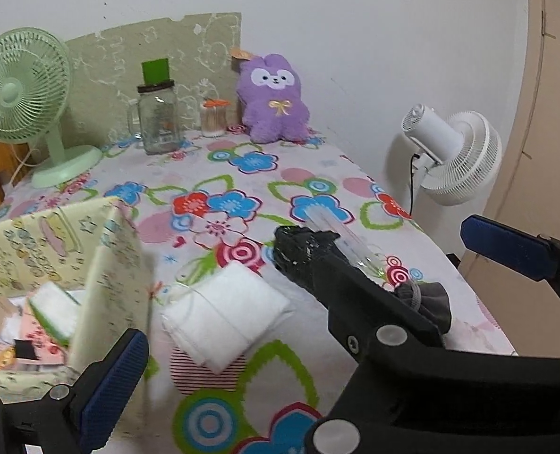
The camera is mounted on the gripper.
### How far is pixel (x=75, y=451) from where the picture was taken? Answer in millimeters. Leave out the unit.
39

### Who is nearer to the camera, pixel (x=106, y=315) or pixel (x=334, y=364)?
pixel (x=106, y=315)

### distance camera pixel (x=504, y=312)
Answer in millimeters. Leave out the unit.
972

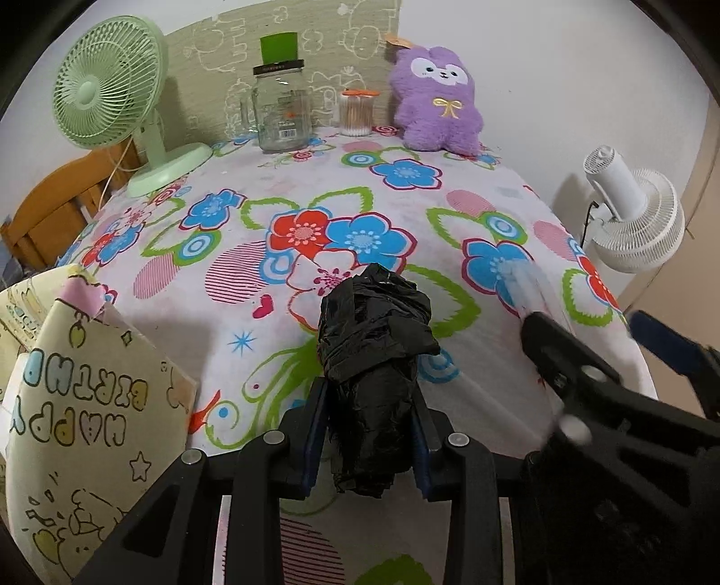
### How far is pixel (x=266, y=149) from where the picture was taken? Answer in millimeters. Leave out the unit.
336

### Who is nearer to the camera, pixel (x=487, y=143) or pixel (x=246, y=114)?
pixel (x=246, y=114)

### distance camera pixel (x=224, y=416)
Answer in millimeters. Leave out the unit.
125

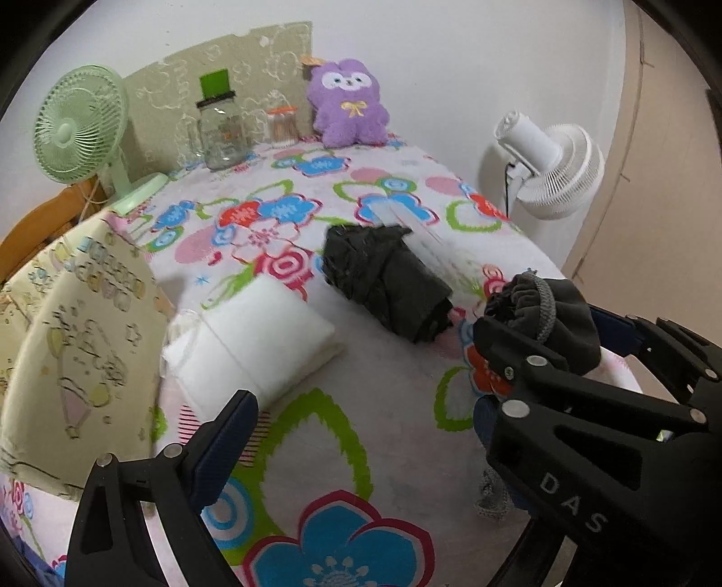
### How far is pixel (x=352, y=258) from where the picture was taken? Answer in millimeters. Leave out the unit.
165

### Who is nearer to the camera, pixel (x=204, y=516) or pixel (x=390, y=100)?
pixel (x=204, y=516)

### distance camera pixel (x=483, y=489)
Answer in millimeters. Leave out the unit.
105

